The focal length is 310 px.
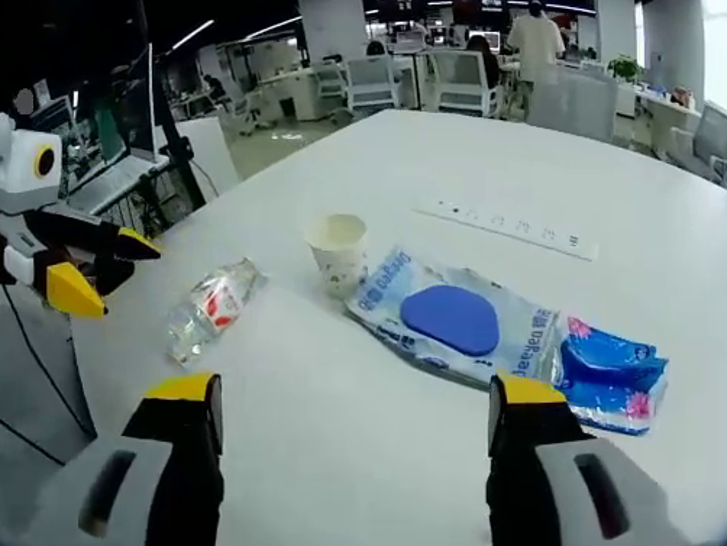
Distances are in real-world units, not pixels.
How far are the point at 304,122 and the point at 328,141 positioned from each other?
378.8cm

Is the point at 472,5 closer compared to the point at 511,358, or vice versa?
the point at 511,358

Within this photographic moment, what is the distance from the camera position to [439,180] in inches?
21.94

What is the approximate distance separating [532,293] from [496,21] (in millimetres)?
3339

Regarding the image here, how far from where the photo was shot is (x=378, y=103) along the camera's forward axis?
2665 mm

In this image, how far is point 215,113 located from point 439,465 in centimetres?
550.2

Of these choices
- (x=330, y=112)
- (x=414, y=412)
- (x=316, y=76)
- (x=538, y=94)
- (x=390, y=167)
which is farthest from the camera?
(x=330, y=112)

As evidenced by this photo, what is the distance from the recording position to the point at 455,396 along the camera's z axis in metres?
0.257

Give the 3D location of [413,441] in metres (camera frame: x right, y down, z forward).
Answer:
(0.043, 0.144, 0.231)

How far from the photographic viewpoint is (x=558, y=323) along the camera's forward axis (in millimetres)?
259

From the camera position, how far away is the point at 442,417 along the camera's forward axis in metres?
0.243

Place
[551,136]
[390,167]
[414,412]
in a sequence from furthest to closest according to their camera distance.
[551,136] → [390,167] → [414,412]

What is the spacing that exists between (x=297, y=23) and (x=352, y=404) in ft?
21.635

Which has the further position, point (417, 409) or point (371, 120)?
point (371, 120)

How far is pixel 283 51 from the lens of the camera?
4.531 metres

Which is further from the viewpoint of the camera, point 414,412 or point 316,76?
point 316,76

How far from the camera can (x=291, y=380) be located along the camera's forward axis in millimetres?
292

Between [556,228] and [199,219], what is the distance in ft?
2.238

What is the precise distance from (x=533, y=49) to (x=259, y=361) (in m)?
2.723

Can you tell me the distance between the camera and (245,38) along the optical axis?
420.7cm

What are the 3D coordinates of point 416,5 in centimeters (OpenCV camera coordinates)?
(63.0, -287.3, 233.1)

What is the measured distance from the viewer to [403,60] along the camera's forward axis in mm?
2926

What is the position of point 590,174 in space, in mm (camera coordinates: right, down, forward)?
(505, -199, 512)
